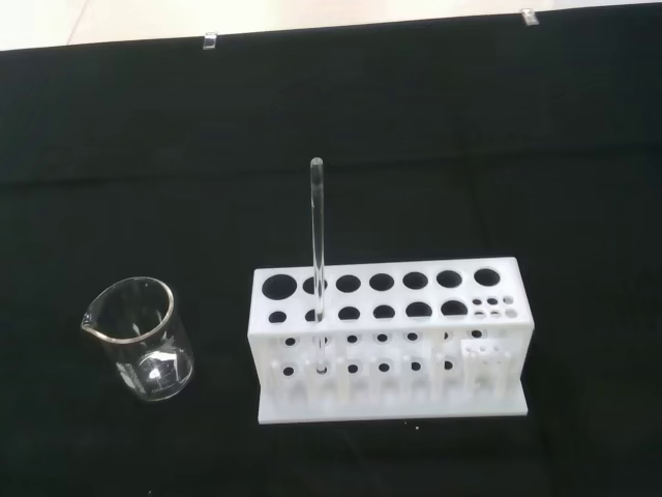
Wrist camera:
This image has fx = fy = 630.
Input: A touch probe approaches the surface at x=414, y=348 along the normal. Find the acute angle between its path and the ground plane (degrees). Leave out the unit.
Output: 7
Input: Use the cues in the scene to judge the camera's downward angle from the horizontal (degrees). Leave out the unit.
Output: 47
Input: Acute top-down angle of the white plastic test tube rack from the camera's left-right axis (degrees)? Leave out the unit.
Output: 0
